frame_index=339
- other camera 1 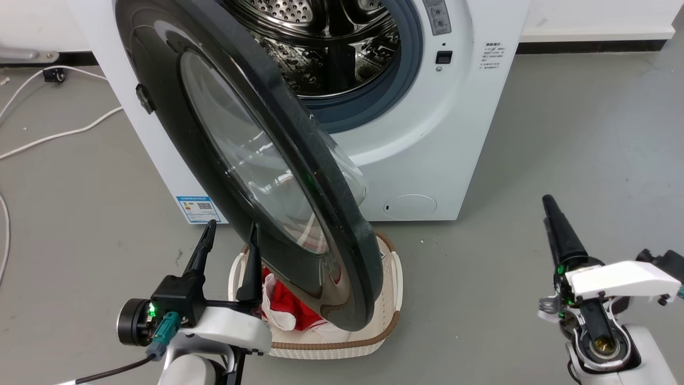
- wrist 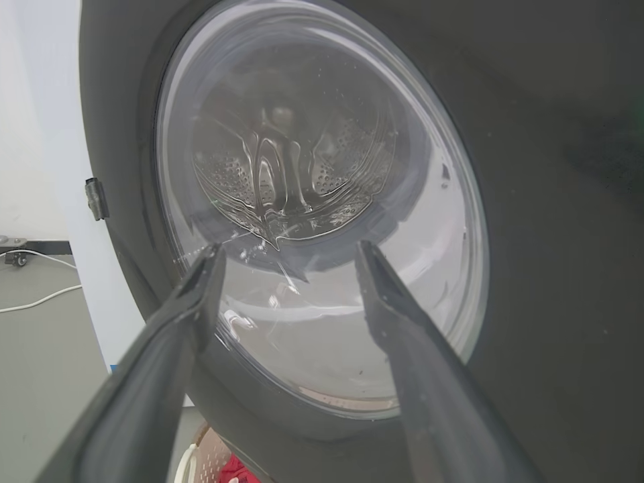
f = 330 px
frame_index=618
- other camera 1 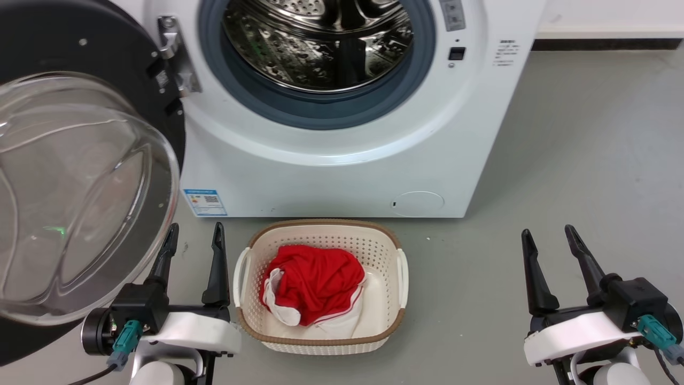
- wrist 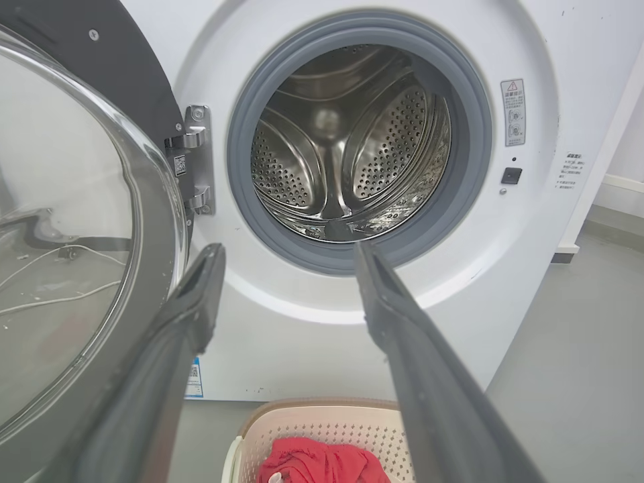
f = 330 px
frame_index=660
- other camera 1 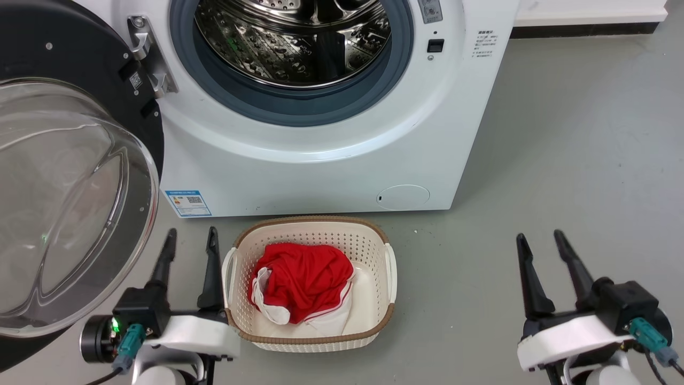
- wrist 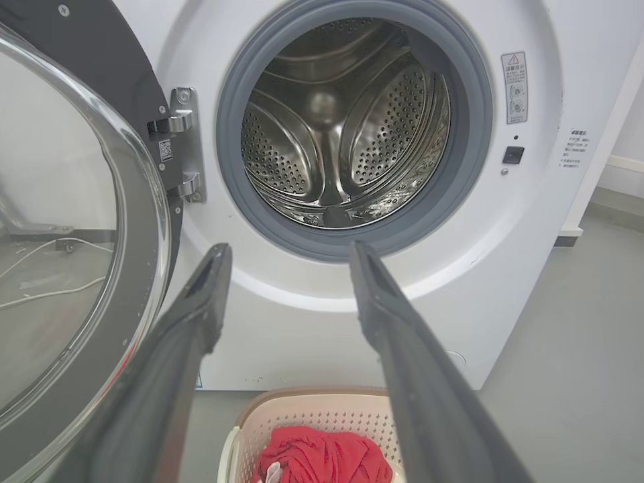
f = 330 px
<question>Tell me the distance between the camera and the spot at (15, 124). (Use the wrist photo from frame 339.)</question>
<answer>It's roughly 799 mm from the lens.</answer>
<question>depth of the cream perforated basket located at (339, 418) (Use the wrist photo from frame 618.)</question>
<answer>Its depth is about 517 mm.</answer>
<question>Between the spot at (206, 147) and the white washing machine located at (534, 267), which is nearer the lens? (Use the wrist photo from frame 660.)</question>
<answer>The spot at (206, 147) is the nearer one.</answer>
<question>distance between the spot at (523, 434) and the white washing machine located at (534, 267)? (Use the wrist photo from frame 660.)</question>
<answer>Somewhere around 338 mm.</answer>
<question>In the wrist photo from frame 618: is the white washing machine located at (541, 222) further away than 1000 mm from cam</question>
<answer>No.</answer>
